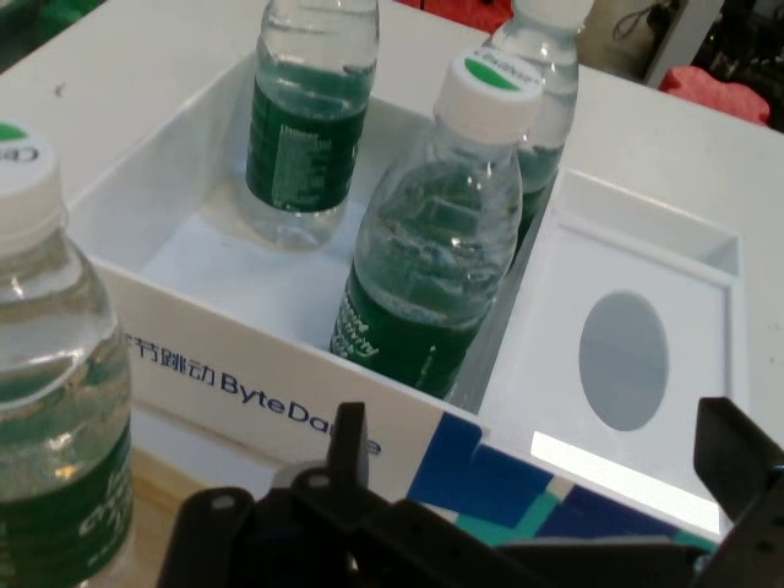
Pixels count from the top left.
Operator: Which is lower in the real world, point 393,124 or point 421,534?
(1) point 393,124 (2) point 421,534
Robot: (1) point 393,124
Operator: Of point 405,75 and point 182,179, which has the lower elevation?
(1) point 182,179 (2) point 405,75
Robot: (2) point 405,75
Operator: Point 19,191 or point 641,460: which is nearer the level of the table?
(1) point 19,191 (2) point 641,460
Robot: (2) point 641,460
